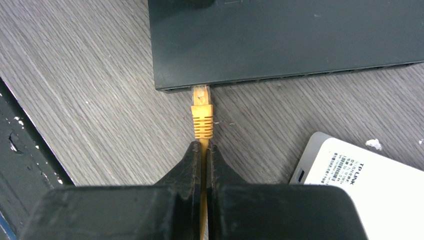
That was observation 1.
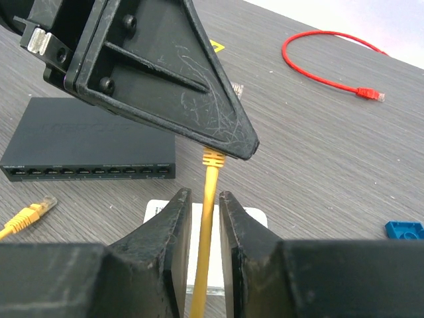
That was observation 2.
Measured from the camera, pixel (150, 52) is 13 centimeters away.
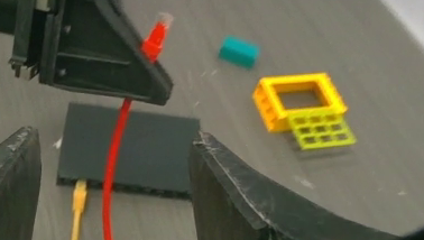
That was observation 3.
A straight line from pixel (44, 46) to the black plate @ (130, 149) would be 25 centimeters long.
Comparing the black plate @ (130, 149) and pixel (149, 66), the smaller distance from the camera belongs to pixel (149, 66).
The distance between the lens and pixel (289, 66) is 73 centimeters.
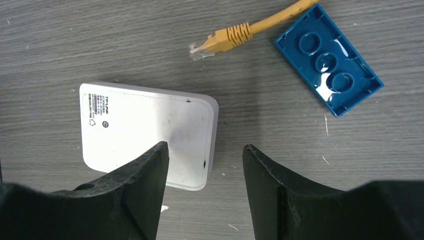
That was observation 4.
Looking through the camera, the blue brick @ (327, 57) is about 13 centimeters away.
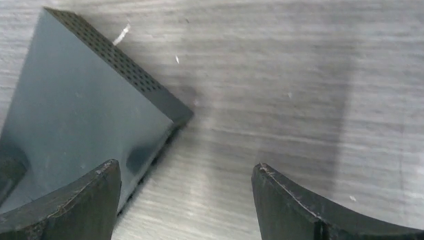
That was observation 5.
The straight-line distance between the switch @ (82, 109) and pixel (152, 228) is 9 centimeters.
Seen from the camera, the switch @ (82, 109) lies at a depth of 16 centimeters.
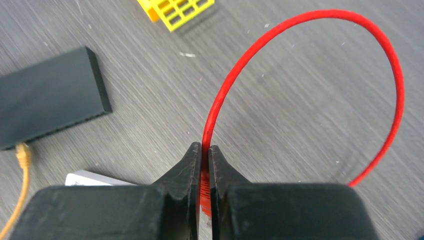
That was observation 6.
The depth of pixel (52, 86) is 29 centimeters.
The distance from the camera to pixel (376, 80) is 30 centimeters.
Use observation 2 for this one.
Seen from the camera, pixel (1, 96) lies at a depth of 35 centimeters.
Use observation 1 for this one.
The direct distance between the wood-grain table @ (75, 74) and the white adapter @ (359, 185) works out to 20 centimeters.
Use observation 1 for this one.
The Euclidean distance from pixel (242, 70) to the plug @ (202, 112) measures 3 centimeters.
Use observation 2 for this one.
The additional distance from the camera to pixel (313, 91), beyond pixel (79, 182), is 15 centimeters.
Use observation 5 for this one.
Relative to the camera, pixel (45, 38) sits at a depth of 16 centimeters.
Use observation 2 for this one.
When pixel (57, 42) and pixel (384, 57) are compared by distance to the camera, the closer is pixel (57, 42).
